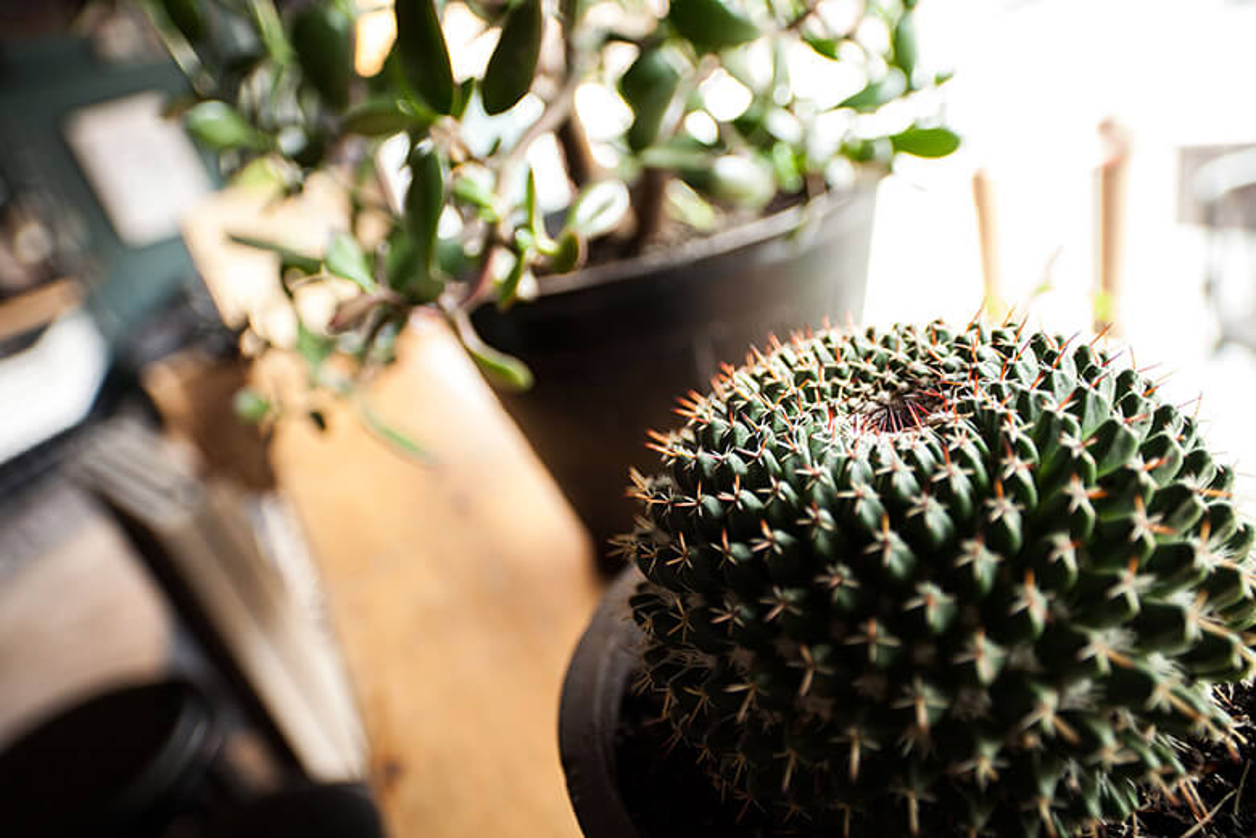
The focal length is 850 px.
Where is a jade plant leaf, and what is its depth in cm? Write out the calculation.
Pixel: (223, 128)
Edge pixels: (185, 113), (268, 145)
Size in the image = sqrt((268 - 185)**2 + (145 - 113)**2) = 89 px
Physical size ~ 3.9 cm
Depth = focal length * physical size / size in the image = 850 * 3.9 / 89 = 37.2 cm
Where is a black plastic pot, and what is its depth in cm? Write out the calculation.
Pixel: (667, 337)
Edge pixels: (525, 431), (873, 202)
Size in the image = sqrt((873 - 525)**2 + (431 - 202)**2) = 417 px
Physical size ~ 19.8 cm
Depth = focal length * physical size / size in the image = 850 * 19.8 / 417 = 40.4 cm
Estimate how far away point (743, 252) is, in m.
0.381
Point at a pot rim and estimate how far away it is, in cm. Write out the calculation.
Pixel: (707, 242)
Edge pixels: (537, 297), (875, 190)
Size in the image = sqrt((875 - 537)**2 + (297 - 190)**2) = 355 px
Physical size ~ 16.6 cm
Depth = focal length * physical size / size in the image = 850 * 16.6 / 355 = 39.7 cm
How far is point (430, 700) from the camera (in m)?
0.433
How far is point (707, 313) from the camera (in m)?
0.392
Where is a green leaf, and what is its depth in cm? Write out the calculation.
Pixel: (425, 200)
Edge pixels: (424, 268), (427, 142)
Size in the image = sqrt((427 - 424)**2 + (268 - 142)**2) = 126 px
Physical size ~ 3.8 cm
Depth = focal length * physical size / size in the image = 850 * 3.8 / 126 = 25.6 cm
